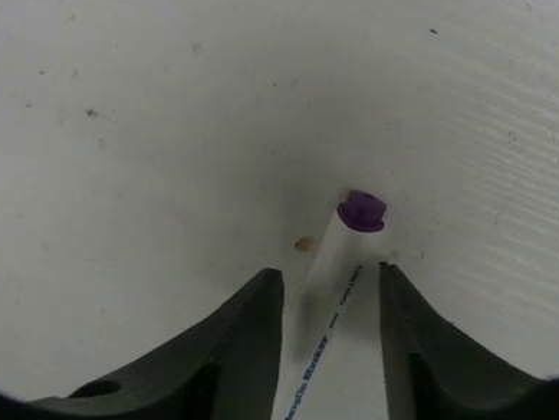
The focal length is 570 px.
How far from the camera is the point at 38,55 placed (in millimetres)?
166

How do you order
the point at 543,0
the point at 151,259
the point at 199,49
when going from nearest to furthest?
the point at 543,0 < the point at 199,49 < the point at 151,259

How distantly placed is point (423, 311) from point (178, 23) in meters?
0.10

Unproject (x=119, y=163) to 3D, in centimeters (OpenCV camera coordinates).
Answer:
(-4.5, -1.3, 16.7)

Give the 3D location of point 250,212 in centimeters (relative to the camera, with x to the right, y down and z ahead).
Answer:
(-0.7, 0.1, 15.8)

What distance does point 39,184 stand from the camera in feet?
0.58

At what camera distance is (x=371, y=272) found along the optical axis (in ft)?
0.49

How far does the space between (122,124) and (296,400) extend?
93 mm

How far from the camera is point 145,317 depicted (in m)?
0.18

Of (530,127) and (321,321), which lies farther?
(321,321)

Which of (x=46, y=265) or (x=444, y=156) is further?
(x=46, y=265)

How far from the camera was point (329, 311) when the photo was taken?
15.6 centimetres

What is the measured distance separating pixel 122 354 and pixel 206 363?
0.361ft

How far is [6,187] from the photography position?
0.18m

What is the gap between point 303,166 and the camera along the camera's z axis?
0.15 m

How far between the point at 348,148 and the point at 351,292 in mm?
39

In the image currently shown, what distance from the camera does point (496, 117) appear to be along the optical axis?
0.13m

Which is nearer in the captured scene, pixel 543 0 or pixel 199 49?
pixel 543 0

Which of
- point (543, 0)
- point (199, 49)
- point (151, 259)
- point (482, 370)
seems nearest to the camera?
point (482, 370)

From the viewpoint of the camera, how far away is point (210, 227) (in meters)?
0.16

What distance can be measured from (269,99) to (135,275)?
0.226 ft

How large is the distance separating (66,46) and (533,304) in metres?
0.14

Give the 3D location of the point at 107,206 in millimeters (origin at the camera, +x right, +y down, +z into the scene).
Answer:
(-50, -1, 173)
